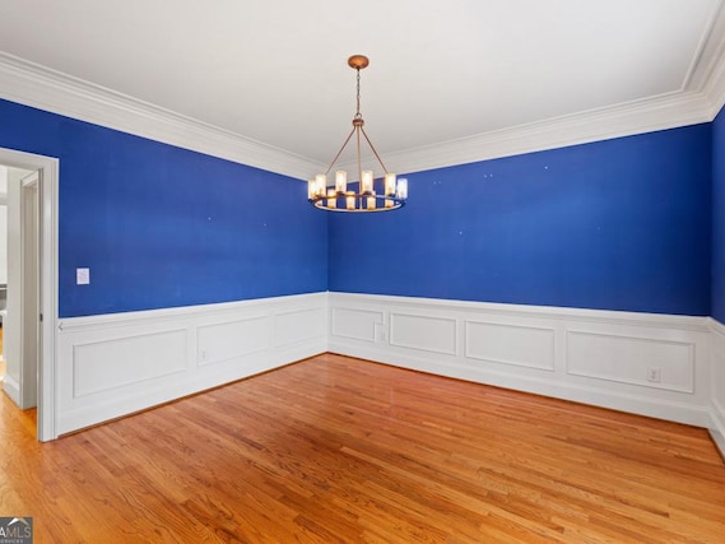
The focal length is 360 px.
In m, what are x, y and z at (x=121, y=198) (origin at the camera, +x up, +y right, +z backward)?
(0.67, -2.18, -3.27)

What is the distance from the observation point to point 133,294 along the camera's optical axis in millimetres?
3361

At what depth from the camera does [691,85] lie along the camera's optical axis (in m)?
2.94

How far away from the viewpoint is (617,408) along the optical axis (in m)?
3.47

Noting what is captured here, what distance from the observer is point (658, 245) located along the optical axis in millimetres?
3296

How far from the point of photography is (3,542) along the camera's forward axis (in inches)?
74.0

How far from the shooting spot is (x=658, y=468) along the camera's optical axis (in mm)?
2501

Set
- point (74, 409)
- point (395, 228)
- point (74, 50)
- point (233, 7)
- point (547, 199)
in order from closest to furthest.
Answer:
point (233, 7), point (74, 50), point (74, 409), point (547, 199), point (395, 228)

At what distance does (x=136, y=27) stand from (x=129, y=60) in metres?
0.46

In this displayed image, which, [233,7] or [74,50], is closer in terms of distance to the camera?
[233,7]

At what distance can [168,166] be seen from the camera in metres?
3.63

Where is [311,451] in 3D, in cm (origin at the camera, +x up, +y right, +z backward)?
(-133, -38, -269)

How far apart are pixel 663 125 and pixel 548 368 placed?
8.16 ft

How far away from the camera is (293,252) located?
5.04m

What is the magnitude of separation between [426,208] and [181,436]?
355 centimetres

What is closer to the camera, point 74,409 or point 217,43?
point 217,43

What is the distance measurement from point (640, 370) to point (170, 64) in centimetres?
469

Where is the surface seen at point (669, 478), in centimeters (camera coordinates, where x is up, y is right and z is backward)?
(-134, 199, -238)

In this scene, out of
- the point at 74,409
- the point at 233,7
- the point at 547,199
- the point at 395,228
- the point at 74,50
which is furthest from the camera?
the point at 395,228

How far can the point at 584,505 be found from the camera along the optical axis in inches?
83.3

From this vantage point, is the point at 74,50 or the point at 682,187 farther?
the point at 682,187

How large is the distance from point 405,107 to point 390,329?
109 inches

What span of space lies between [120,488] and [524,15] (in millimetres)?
3730
